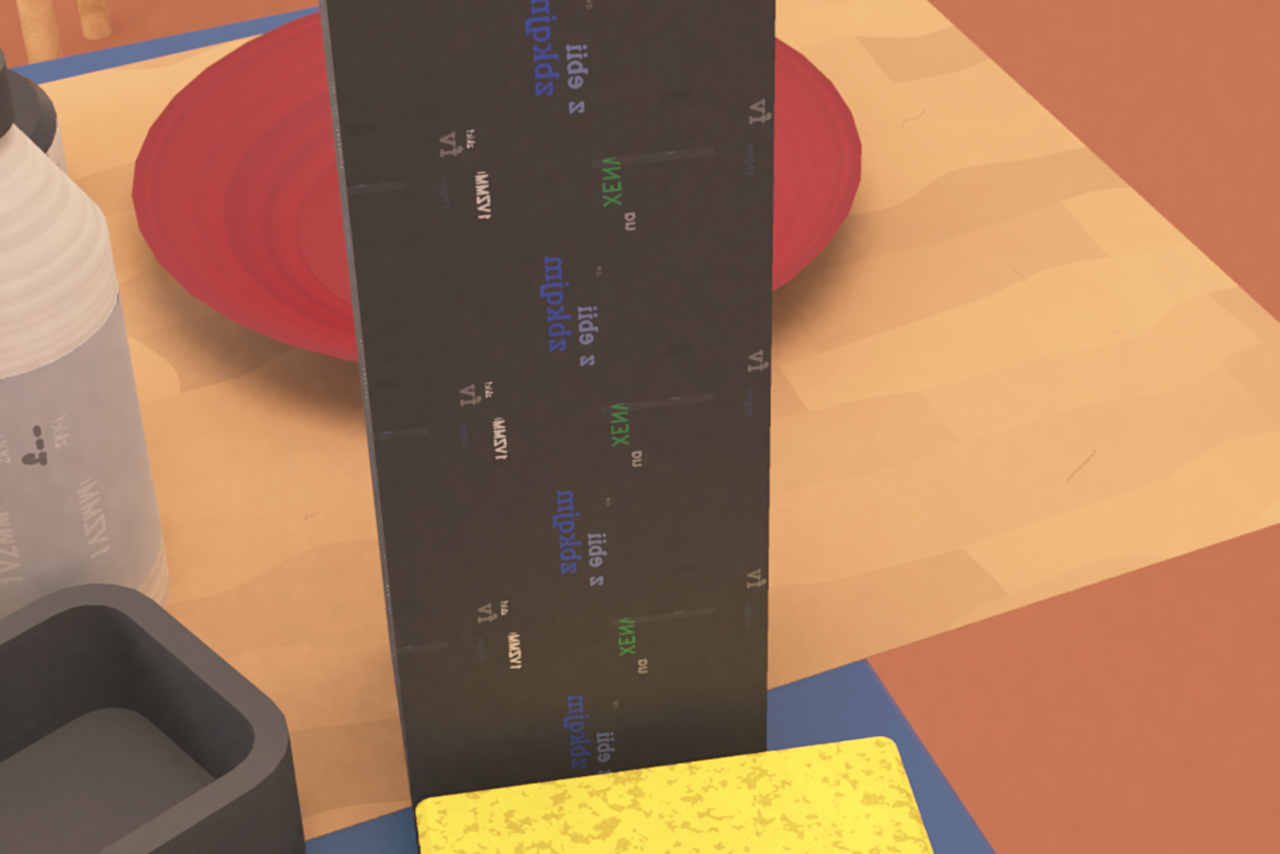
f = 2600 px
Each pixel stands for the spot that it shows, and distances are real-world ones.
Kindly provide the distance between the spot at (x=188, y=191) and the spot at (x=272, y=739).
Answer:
approx. 236 mm
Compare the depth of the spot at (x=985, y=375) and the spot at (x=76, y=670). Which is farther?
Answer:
the spot at (x=985, y=375)
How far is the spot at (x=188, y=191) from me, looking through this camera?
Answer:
approx. 721 mm
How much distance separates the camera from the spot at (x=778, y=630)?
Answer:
approx. 602 mm
